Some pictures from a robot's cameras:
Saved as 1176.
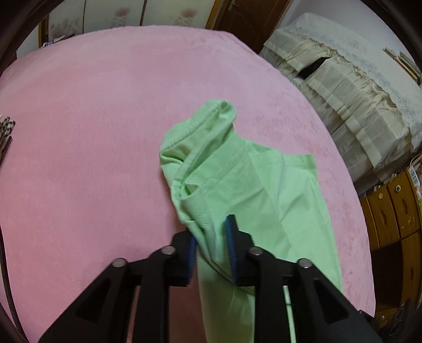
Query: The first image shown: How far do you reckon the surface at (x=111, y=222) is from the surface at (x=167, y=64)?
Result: approximately 15.6 in
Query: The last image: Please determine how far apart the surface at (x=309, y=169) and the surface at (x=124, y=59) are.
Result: approximately 21.3 in
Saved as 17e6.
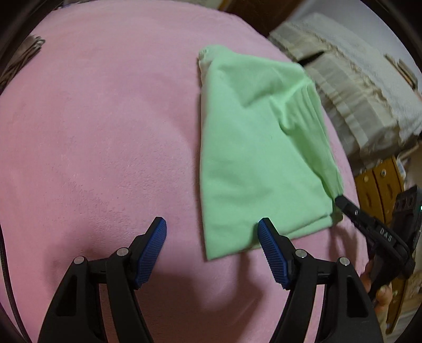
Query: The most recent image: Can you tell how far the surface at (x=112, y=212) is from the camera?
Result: approximately 4.5 in
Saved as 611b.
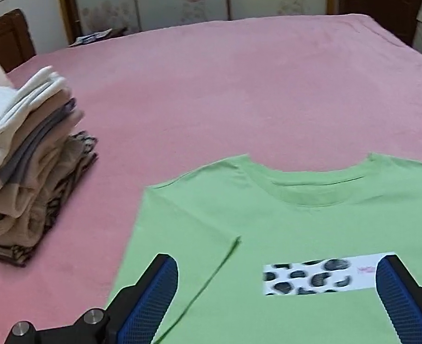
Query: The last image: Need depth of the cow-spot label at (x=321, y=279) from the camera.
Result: approximately 9.8 in
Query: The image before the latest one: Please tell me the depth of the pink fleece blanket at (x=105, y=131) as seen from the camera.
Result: approximately 5.3 in
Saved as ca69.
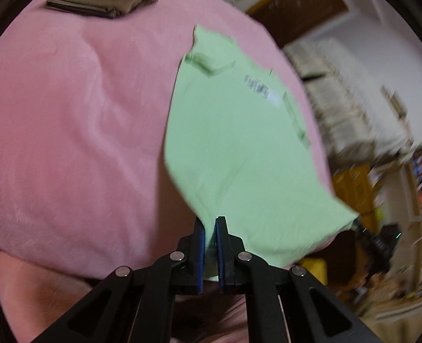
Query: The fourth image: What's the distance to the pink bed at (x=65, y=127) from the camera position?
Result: approximately 5.1 in
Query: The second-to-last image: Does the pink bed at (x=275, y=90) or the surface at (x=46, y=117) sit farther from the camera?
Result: the pink bed at (x=275, y=90)
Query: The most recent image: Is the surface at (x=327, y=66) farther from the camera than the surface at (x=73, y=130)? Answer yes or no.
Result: yes
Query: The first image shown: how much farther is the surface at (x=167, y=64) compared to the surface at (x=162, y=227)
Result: approximately 7.0 in
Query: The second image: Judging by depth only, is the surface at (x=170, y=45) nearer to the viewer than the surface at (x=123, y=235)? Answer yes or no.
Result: no
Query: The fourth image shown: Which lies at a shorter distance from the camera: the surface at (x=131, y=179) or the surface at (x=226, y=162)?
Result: the surface at (x=131, y=179)
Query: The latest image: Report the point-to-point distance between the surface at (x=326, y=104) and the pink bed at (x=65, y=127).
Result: approximately 58.8 in
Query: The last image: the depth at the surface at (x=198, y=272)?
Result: approximately 2.7 in
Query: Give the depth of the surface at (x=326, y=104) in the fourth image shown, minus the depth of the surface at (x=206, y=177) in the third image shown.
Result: 27.2 in
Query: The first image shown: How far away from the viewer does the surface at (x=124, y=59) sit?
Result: approximately 12.6 in
